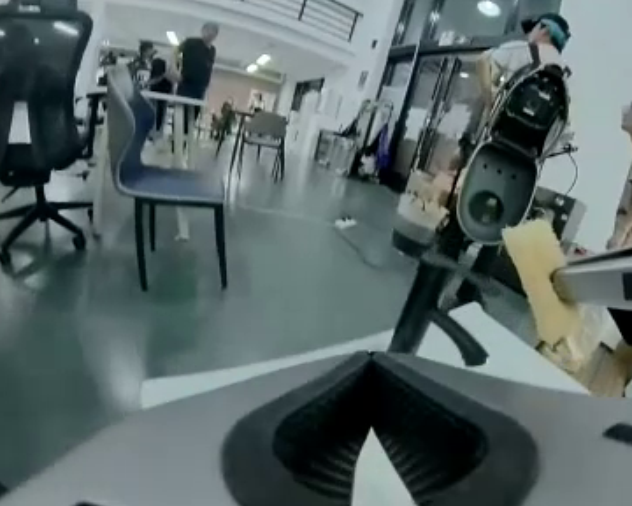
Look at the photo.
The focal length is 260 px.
Input: Which is the far one, the surface at (246, 25) or the surface at (283, 88)?
Output: the surface at (283, 88)
Input: Which is the far one, the surface at (143, 296) or the surface at (304, 101)?
Output: the surface at (304, 101)
Input: Which is the far one, the surface at (280, 338) or the surface at (373, 30)?
Output: the surface at (373, 30)
Input: depth of the surface at (409, 234)
Answer in m. A rough figure will do.
Output: 1.9 m
Input: Distance of the surface at (304, 101) relative to the surface at (283, 88), in m? A rough figure will do.
Output: 0.5 m
Input: How far is the surface at (143, 296) away from the surface at (373, 30), in m? A rough figure will do.
Output: 5.5 m
Input: What's the length of the vector from the surface at (246, 25) to the surface at (280, 338), in m? A rough figure will do.
Output: 5.2 m
